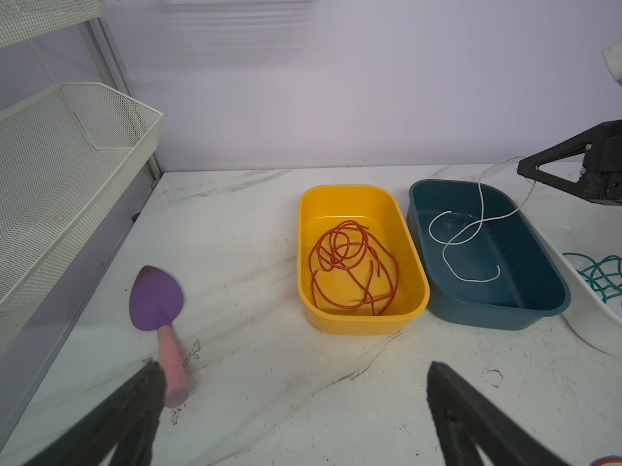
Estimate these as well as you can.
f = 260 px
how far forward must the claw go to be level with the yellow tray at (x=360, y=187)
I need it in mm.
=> 385 millimetres
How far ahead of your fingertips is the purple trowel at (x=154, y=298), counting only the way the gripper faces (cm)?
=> 24.4 centimetres
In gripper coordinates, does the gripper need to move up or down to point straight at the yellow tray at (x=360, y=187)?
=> down
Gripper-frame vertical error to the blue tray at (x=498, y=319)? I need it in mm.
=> down 147 millimetres
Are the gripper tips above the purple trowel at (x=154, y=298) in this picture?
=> no
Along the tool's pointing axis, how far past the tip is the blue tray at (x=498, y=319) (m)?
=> 0.176 metres
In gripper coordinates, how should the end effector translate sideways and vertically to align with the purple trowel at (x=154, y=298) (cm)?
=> left 20.8 centimetres / down 17.1 centimetres
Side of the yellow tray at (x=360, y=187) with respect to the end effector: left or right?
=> right
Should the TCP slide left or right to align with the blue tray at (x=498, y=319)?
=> right
